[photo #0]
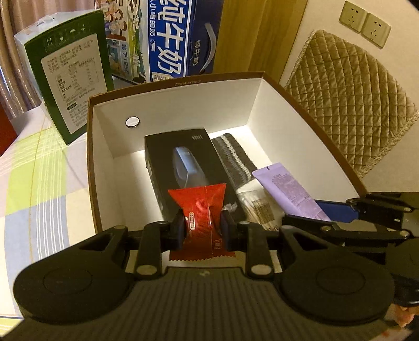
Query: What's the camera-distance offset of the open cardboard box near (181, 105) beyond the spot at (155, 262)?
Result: 18.4 cm
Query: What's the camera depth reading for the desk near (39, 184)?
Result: 23.3 cm
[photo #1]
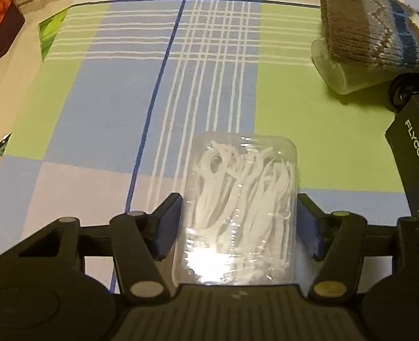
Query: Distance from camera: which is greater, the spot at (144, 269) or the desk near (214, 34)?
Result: the desk near (214, 34)
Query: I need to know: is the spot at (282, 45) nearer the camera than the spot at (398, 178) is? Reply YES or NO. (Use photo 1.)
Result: NO
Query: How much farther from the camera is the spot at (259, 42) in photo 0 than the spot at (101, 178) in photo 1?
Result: 31.5 cm
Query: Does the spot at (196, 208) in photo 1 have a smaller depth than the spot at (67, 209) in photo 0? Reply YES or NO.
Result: YES
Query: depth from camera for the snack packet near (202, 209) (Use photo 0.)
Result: 14.0 cm
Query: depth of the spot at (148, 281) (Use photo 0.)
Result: 5.4 cm
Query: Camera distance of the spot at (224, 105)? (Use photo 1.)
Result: 20.7 cm
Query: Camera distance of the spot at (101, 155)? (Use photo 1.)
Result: 20.2 cm
